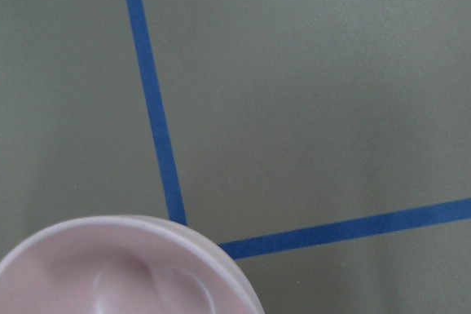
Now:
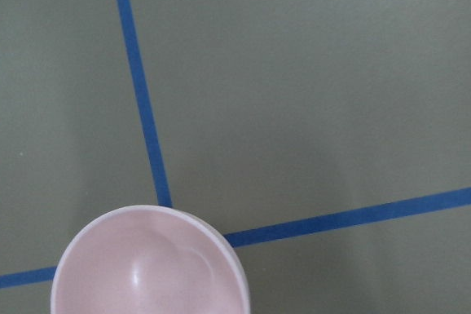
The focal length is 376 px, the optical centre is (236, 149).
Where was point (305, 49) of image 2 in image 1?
[348, 18]
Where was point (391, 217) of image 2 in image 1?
[450, 219]
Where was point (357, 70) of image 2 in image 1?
[409, 44]
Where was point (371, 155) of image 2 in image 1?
[425, 144]
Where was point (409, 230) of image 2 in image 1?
out of view
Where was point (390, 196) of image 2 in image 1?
[449, 193]
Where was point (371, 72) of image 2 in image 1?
[426, 47]
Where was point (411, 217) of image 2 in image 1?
out of view
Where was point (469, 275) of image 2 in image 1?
out of view
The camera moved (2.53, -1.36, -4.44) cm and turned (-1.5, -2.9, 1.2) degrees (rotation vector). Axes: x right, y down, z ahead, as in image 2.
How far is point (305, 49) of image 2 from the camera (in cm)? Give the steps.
In image 1: (348, 18)
Lens distortion: small
Without the rotation = (348, 18) rotated by (1.5, 2.9, -1.2) degrees = (367, 2)
Shift in x = 367 - 305 = 62 px
Pixels from centre = 367 - 236 = 131 px
Depth = (focal length · move right - pixels from centre · move ahead) / shift = (376 · 2.53 - 131 · (-4.44)) / 62 = (951.28 - (-581.64)) / 62 = 1532.92 / 62 = 24.7 cm
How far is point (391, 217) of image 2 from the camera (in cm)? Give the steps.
In image 1: (450, 219)
Lens distortion: small
Without the rotation = (450, 219) rotated by (1.5, 2.9, -1.2) degrees = (476, 206)
Shift in x = 476 - 391 = 85 px
Pixels from centre = 476 - 236 = 240 px
Depth = (focal length · move right - pixels from centre · move ahead) / shift = (376 · 2.53 - 240 · (-4.44)) / 85 = (951.28 - (-1065.6)) / 85 = 2016.88 / 85 = 23.7 cm
